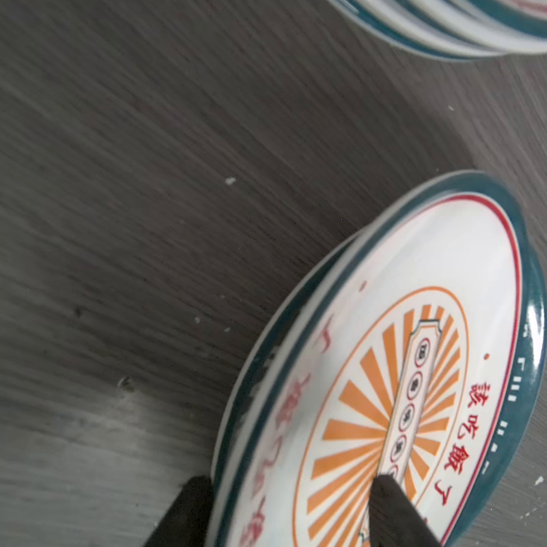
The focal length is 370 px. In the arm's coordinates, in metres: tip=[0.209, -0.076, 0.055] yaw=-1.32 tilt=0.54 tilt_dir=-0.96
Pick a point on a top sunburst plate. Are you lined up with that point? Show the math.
Top sunburst plate: pixel (411, 371)
Going straight down, the gripper lands at: (268, 474)
Error right in the picture ≈ 0.071 m
Error up in the picture ≈ 0.003 m
Picture right, in the arm's axes = (cos(yaw), sin(yaw)) = (cos(-1.32), sin(-1.32)) = (0.248, -0.969)
Picture up, in the arm's axes = (-sin(yaw), cos(yaw)) = (0.969, 0.248)
Move = error right × picture right + error up × picture up = 0.071 × (0.248, -0.969) + 0.003 × (0.969, 0.248) = (0.021, -0.068) m
Target = tip + move = (0.209, -0.076) + (0.021, -0.068) = (0.230, -0.144) m
Distance to move = √(0.021² + (-0.068)²) = 0.071 m
Lined up (within 0.02 m)? 0.071 ≥ 0.02, so no
